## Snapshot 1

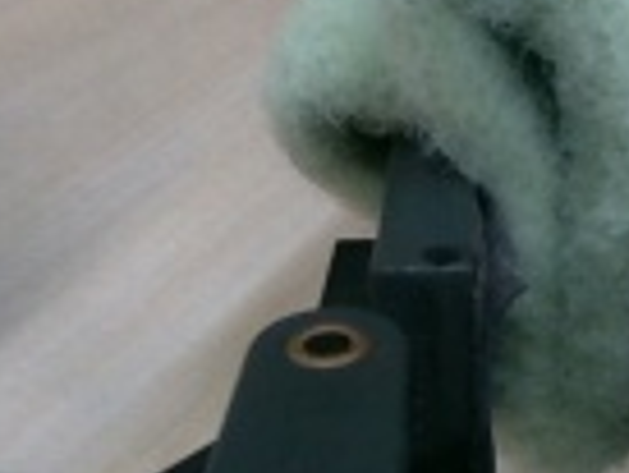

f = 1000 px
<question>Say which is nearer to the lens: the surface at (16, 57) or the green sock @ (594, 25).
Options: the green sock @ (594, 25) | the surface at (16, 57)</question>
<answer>the green sock @ (594, 25)</answer>
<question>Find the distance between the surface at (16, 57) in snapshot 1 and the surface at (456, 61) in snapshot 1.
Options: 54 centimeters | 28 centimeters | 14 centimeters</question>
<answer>14 centimeters</answer>
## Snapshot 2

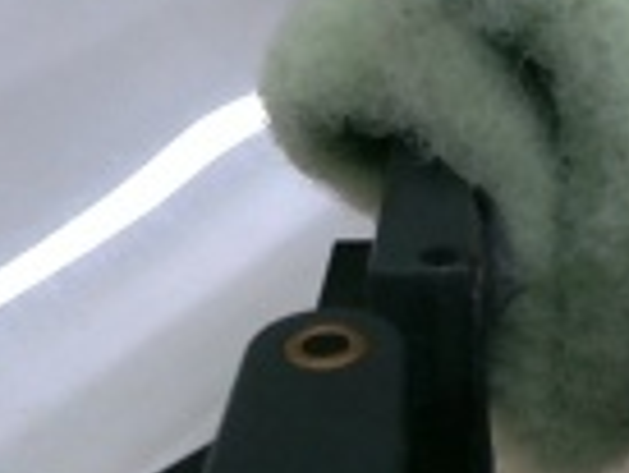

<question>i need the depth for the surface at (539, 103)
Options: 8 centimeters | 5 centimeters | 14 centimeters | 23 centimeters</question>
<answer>8 centimeters</answer>
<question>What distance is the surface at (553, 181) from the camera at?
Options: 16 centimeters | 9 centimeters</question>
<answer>9 centimeters</answer>
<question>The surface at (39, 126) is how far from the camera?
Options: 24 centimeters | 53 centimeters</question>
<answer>24 centimeters</answer>
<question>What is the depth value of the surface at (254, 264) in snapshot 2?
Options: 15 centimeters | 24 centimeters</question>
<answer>24 centimeters</answer>
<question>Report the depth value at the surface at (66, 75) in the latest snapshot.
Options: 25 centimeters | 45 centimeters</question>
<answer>25 centimeters</answer>
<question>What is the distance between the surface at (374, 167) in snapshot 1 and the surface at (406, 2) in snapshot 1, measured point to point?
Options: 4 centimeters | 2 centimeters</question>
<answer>2 centimeters</answer>
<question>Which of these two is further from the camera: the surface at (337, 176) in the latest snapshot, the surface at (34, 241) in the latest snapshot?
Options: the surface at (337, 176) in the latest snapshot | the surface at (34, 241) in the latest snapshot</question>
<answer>the surface at (34, 241) in the latest snapshot</answer>
